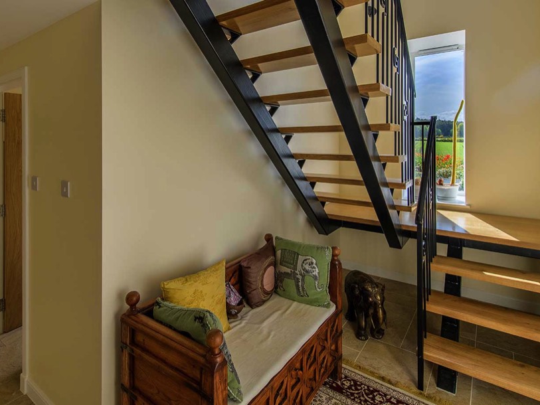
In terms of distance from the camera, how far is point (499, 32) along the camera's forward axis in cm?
342

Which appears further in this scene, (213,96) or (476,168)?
(476,168)

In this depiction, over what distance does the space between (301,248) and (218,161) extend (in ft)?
2.72

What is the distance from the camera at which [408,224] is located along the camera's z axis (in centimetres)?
324

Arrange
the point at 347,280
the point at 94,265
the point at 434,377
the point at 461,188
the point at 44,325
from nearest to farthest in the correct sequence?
the point at 94,265, the point at 44,325, the point at 434,377, the point at 347,280, the point at 461,188

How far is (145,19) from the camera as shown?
1831mm

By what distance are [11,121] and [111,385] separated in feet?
7.34

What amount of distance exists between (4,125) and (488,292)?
15.1 ft

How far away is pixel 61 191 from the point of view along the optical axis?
1.91 m

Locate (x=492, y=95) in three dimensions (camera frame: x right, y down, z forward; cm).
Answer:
(206, -100, 350)

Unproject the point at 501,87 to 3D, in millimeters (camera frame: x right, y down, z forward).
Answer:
(2115, -1053, 3451)

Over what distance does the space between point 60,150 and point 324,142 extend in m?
2.81

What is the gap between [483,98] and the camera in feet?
11.7

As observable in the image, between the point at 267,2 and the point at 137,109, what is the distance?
0.83 m

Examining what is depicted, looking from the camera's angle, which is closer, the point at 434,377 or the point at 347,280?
the point at 434,377

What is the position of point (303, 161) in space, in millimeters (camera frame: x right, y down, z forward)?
(280, -357, 3156)

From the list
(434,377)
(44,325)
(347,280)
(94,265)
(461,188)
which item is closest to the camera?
(94,265)

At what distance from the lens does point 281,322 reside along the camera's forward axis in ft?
7.20

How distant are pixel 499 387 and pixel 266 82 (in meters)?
2.68

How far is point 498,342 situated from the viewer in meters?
2.97

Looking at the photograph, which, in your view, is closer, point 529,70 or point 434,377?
point 434,377

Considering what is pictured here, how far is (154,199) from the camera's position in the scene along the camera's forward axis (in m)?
1.94

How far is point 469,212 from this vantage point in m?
3.70
